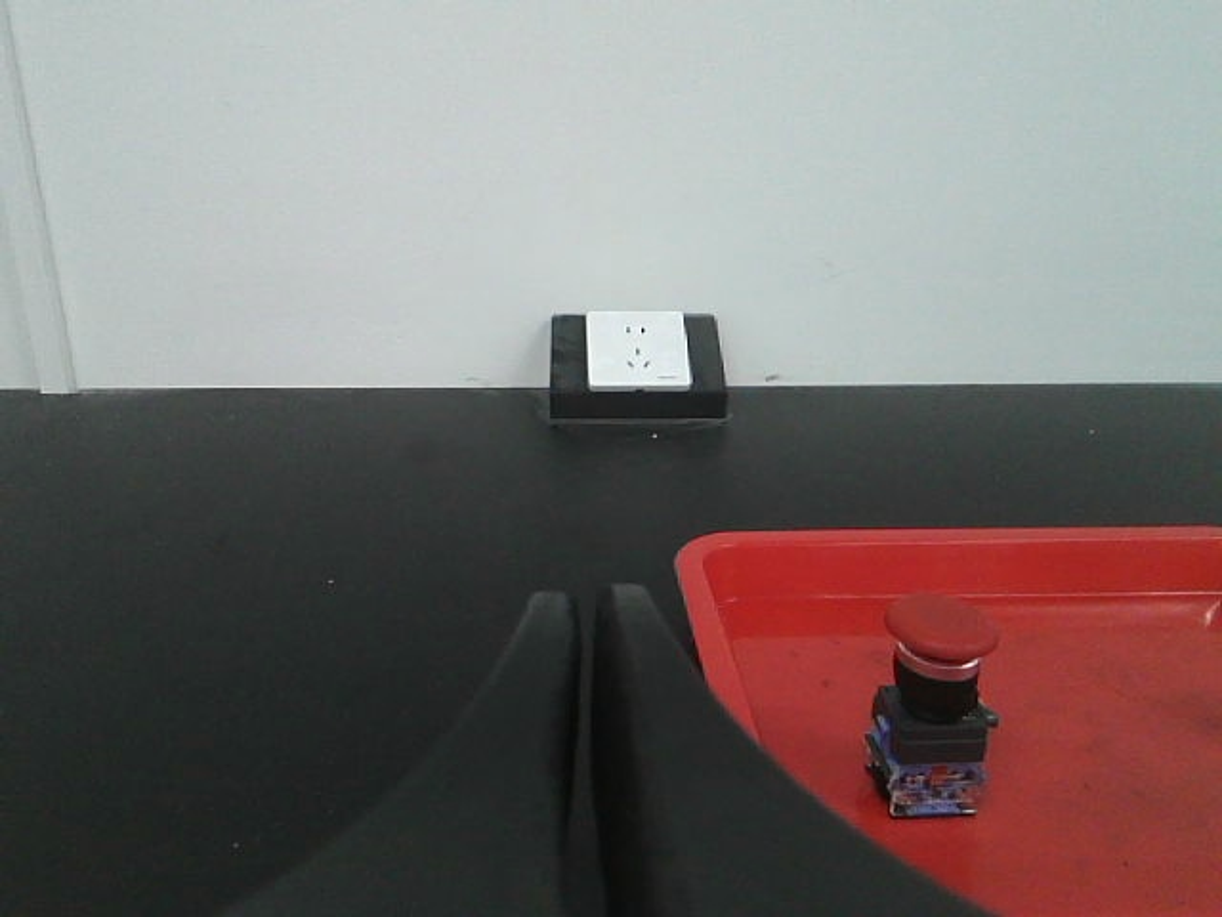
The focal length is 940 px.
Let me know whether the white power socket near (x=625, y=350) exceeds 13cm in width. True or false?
false
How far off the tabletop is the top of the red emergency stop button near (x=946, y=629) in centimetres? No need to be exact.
It reaches 8cm.
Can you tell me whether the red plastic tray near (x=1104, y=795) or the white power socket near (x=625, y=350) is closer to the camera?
The red plastic tray is in front.
